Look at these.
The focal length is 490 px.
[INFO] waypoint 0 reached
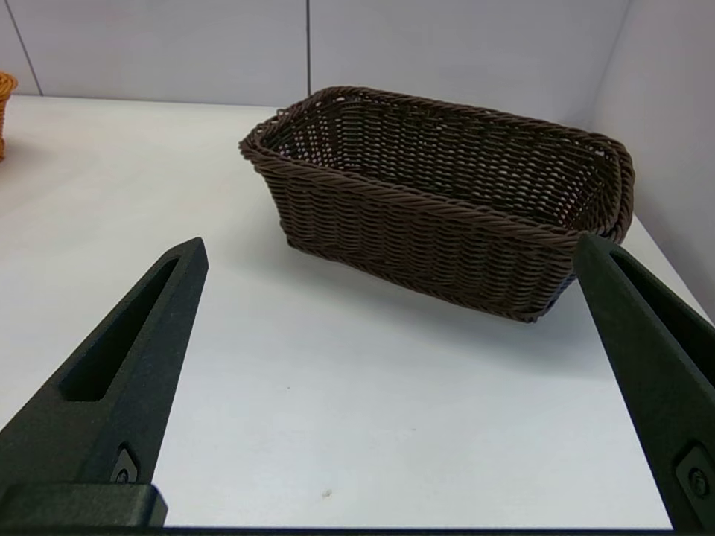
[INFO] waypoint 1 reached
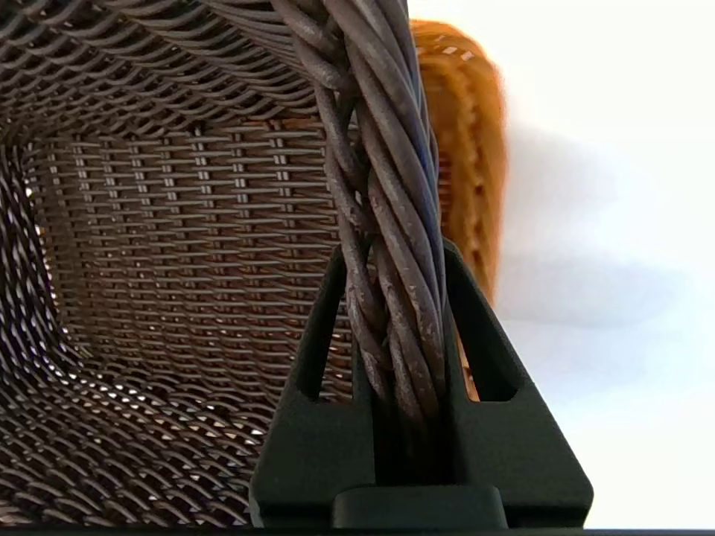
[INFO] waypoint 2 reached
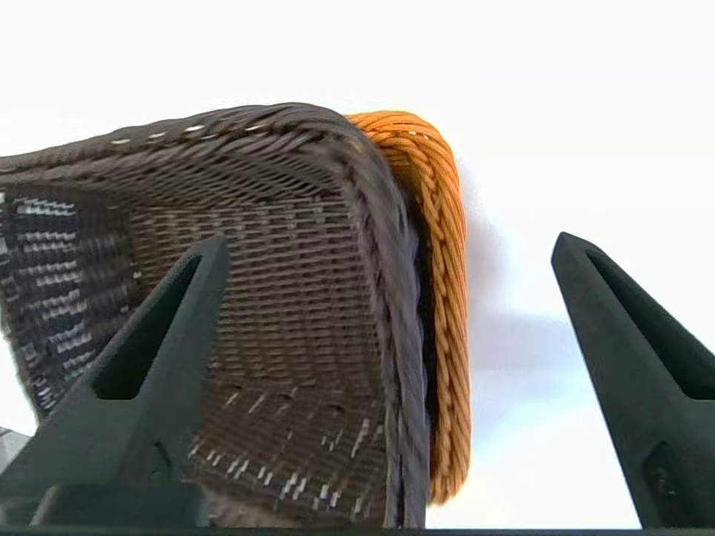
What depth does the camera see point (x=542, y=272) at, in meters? 0.285 meters
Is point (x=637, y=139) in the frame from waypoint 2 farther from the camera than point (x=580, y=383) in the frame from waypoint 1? no
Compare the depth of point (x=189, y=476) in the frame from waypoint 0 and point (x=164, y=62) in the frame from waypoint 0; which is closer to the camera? point (x=189, y=476) in the frame from waypoint 0
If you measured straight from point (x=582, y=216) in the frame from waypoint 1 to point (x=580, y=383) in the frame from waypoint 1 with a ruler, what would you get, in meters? 0.109 meters
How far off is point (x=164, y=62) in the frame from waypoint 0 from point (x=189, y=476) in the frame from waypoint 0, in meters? 0.639 meters
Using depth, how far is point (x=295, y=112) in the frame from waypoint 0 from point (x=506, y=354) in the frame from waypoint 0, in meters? 0.300 meters
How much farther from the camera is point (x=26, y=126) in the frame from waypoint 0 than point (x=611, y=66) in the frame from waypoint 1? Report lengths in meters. 0.369 meters
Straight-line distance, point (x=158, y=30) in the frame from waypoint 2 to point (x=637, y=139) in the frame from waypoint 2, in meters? 0.319 meters
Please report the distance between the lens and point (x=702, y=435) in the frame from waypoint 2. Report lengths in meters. 0.076 meters
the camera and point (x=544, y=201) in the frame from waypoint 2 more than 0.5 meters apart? no
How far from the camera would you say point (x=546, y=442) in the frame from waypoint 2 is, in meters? 0.300 meters
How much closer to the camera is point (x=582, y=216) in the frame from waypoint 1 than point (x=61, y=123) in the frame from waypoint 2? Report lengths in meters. 0.078 meters
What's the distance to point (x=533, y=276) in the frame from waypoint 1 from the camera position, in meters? 0.306 meters
